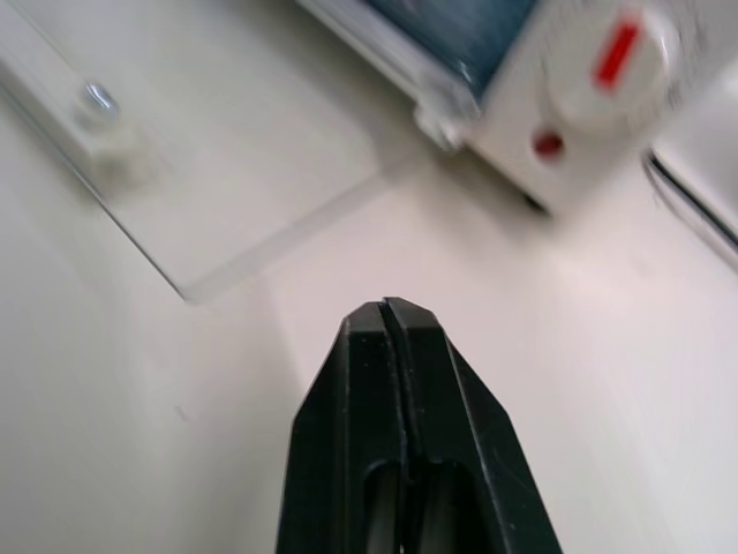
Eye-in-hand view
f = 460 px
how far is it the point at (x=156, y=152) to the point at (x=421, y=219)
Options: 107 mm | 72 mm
107 mm
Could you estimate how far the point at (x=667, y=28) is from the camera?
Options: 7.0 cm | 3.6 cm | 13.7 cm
13.7 cm
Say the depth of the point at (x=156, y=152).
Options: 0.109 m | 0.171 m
0.171 m
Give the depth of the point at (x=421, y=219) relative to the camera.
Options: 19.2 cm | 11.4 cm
19.2 cm
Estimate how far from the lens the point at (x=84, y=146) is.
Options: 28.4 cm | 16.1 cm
16.1 cm
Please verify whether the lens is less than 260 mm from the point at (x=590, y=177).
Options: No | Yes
Yes
